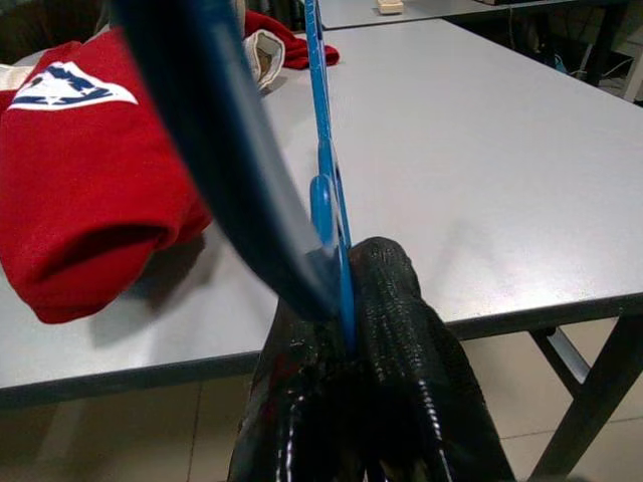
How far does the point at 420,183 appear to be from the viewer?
306mm

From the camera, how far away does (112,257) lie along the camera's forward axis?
164 millimetres

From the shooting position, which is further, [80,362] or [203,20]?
[80,362]

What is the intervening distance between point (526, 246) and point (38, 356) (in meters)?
0.270

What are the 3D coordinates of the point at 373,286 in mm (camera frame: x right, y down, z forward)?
(9, 9, 70)

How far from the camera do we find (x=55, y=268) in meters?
0.152

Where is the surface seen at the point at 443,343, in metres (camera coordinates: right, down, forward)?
(0.019, 0.016, 0.062)

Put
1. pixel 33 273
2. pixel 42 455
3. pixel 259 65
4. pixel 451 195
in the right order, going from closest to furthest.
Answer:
pixel 33 273
pixel 451 195
pixel 259 65
pixel 42 455

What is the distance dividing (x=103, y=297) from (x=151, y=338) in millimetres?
46

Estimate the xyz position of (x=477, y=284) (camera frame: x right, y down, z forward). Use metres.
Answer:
(0.085, 0.026, 0.221)

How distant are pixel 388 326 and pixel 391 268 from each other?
0.048 feet

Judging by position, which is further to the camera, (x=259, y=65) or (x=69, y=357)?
(x=259, y=65)

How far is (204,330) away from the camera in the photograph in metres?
0.205

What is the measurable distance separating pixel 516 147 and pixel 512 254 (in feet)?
0.510

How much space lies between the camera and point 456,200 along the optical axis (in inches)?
11.30

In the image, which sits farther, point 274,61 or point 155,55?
point 274,61

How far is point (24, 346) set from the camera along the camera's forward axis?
0.641 feet

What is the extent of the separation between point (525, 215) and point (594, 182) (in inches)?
3.41

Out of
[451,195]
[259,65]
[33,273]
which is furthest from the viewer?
[259,65]

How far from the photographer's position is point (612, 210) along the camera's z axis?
284mm

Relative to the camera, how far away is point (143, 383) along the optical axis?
0.190 meters

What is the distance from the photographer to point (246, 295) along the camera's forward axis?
0.224 metres

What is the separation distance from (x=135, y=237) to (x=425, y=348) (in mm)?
148
